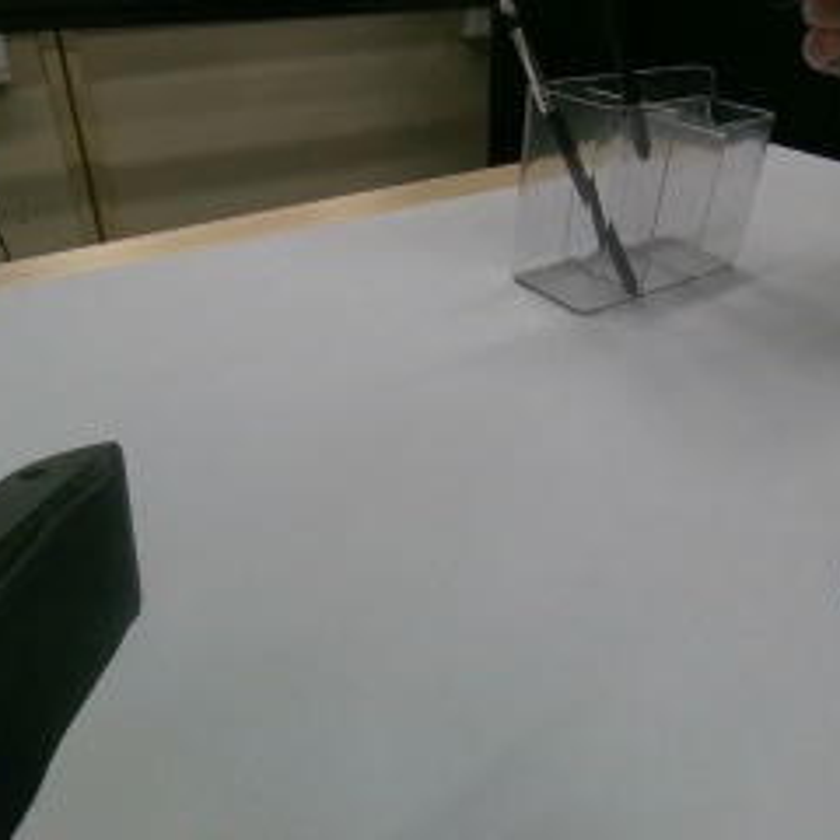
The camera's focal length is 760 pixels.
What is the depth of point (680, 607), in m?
0.223
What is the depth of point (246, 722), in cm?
18.9
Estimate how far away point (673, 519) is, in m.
0.255
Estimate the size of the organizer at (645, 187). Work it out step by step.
Real size ≈ 12.3 cm
Opposite edges: (644, 71), (644, 295)
Size in the image = 295 - 71 = 224 px
